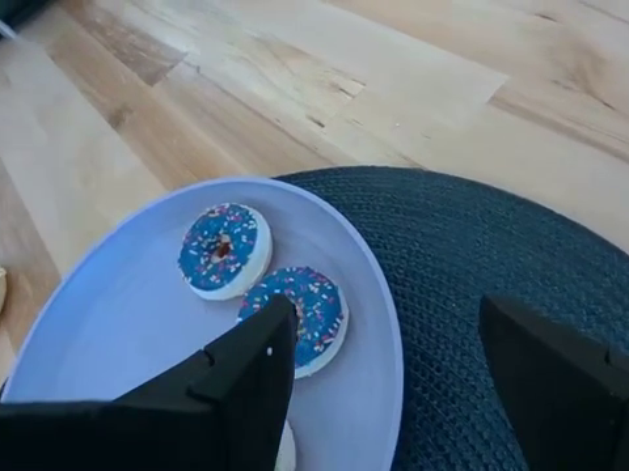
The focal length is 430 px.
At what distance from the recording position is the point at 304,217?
20.4 centimetres

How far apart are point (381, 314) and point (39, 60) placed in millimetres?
455

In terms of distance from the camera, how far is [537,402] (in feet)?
0.25

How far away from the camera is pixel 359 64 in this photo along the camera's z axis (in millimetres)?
265

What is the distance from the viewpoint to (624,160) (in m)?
0.17

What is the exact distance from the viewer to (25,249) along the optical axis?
310 mm

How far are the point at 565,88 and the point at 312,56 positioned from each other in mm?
158

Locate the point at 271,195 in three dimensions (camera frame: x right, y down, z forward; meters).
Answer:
(-0.020, -0.020, 0.212)

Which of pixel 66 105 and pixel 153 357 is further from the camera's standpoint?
pixel 66 105

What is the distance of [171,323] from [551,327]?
185mm

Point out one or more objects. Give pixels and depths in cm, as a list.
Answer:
- lavender plate (125, 314): 23.4 cm
- woven dark mat (519, 274): 16.9 cm

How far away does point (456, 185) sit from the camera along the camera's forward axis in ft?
0.65

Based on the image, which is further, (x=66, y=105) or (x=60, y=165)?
(x=66, y=105)

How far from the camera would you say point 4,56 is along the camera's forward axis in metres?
0.48

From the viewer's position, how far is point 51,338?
0.23 metres

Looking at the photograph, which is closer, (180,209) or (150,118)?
(180,209)

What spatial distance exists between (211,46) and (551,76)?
247 millimetres

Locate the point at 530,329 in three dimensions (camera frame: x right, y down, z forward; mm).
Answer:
(43, 19, 81)
